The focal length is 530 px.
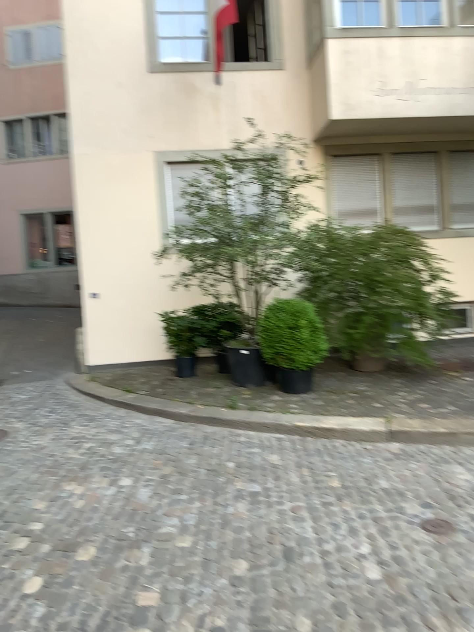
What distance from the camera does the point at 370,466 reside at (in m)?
3.91

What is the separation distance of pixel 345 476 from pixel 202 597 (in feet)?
5.29

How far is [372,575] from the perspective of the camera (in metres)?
2.50

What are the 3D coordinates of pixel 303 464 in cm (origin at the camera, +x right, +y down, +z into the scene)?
(50, 114, 401)

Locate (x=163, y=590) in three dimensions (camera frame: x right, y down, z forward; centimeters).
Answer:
(-35, 130, 248)

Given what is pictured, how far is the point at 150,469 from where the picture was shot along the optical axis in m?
4.03

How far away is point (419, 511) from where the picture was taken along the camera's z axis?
3.14m

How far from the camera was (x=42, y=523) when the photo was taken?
3225mm

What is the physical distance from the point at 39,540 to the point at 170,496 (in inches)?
33.6

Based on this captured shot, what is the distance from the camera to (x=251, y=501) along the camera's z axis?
3.38 meters

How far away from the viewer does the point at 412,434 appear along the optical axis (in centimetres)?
459

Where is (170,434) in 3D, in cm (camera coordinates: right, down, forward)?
(-63, 112, 489)

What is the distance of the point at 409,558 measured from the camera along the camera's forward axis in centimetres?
263

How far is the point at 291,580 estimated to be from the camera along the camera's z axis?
250 cm
